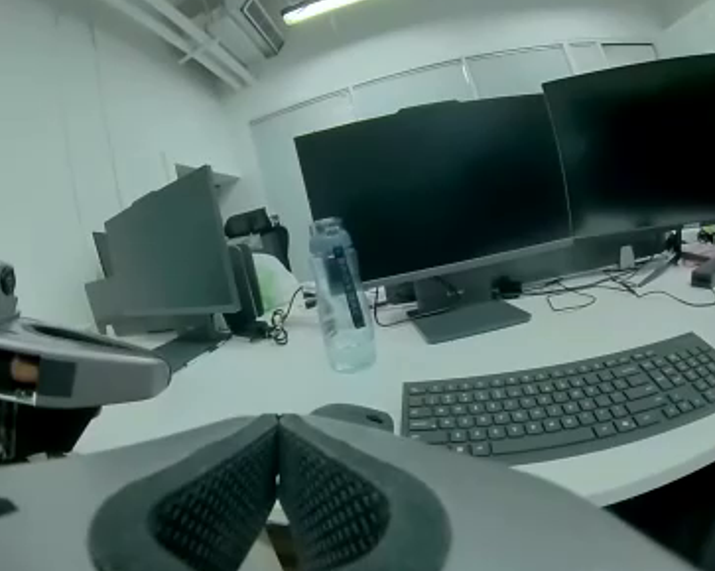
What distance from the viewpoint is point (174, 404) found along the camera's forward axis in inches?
17.29

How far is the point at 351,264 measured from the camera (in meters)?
0.475

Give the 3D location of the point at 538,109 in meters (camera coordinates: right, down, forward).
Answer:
(0.393, -0.353, 0.544)

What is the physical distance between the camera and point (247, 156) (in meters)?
2.989

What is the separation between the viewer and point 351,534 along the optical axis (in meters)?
0.072

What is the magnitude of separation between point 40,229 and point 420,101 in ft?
10.516

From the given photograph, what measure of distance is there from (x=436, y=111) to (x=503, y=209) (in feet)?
0.754

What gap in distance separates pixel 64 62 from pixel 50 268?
1290 mm

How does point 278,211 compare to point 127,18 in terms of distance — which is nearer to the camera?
point 127,18

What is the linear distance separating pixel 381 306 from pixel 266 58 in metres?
3.358

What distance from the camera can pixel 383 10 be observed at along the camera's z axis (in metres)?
2.481

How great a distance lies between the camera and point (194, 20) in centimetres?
189.4

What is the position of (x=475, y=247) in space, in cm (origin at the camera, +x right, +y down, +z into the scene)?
(23.5, -7.4, 59.1)

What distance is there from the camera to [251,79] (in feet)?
8.900

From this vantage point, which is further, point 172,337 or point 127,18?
point 127,18

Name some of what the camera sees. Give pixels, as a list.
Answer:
- mouse [357,416]

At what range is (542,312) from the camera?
58.4 centimetres

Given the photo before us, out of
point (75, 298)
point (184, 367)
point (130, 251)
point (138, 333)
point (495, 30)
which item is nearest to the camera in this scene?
point (184, 367)
